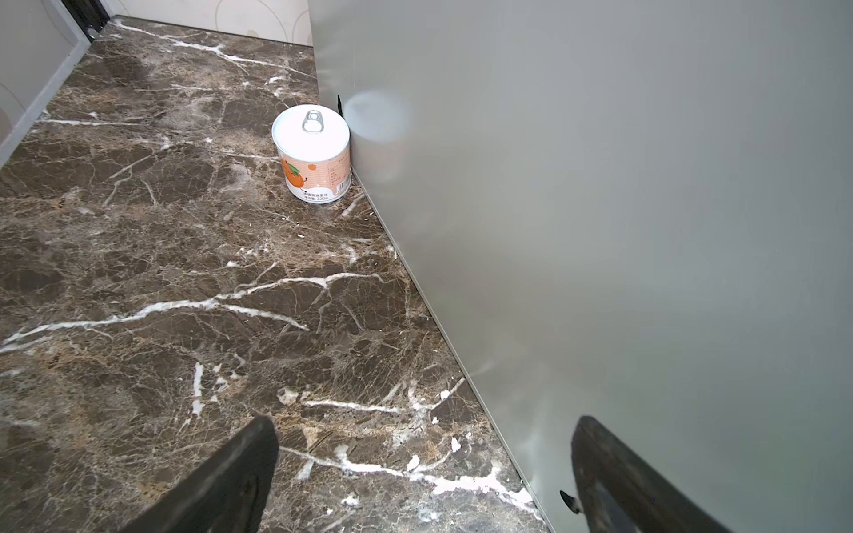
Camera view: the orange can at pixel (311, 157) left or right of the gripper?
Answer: left
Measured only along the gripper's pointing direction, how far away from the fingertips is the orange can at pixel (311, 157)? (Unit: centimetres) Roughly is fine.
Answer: 25
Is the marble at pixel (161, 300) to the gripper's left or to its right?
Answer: left
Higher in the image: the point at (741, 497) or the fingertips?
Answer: the fingertips
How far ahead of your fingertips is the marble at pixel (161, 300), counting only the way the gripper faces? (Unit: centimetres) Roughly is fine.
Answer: 17
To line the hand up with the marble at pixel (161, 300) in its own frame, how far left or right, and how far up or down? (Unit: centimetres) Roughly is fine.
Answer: 23 left, then 6 down
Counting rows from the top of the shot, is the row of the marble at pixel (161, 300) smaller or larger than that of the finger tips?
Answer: smaller
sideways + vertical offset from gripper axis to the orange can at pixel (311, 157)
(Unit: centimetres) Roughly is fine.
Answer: 11 left, then 5 up
